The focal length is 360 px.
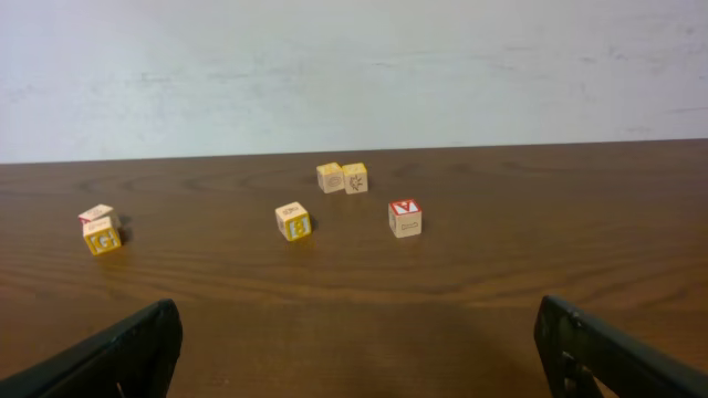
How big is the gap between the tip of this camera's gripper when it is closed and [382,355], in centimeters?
20.2

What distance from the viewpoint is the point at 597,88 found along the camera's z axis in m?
0.51

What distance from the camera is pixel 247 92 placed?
573 mm

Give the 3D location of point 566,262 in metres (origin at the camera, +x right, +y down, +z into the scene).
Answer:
(0.208, 0.063, 0.342)

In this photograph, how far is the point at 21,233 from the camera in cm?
47.2

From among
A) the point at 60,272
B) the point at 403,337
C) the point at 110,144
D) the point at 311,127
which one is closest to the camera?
the point at 403,337

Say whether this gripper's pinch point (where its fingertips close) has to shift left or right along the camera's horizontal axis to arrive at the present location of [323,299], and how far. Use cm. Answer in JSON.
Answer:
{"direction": "left", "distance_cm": 2.5}

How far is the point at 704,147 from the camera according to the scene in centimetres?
52.1

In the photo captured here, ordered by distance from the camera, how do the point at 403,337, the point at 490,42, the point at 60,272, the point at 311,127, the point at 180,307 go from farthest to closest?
1. the point at 311,127
2. the point at 490,42
3. the point at 60,272
4. the point at 180,307
5. the point at 403,337

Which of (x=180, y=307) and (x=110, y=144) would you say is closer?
(x=180, y=307)

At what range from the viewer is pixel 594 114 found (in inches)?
20.83

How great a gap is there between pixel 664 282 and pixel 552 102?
1.001 ft

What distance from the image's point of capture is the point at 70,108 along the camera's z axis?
627 millimetres

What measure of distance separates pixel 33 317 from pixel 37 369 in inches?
15.03

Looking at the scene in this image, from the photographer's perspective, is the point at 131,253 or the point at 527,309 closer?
the point at 527,309

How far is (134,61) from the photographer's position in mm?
569

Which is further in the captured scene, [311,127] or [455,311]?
[311,127]

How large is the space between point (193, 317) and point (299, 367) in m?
0.12

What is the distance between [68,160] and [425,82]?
681 millimetres

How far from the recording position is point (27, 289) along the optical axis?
1.230 feet

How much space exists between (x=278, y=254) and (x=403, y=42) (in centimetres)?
34.2

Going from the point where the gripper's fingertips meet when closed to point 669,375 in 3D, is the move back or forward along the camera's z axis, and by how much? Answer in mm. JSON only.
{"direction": "back", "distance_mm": 36}

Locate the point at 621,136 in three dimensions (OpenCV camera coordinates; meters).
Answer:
(0.412, -0.093, 0.542)

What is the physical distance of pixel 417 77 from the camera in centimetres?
53.0

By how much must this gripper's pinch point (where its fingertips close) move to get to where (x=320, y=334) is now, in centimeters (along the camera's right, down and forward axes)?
(-2.5, 7.9, 20.3)

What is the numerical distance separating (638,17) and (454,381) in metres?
0.52

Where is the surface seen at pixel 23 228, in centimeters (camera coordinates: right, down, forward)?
(-44.5, 4.2, 48.3)
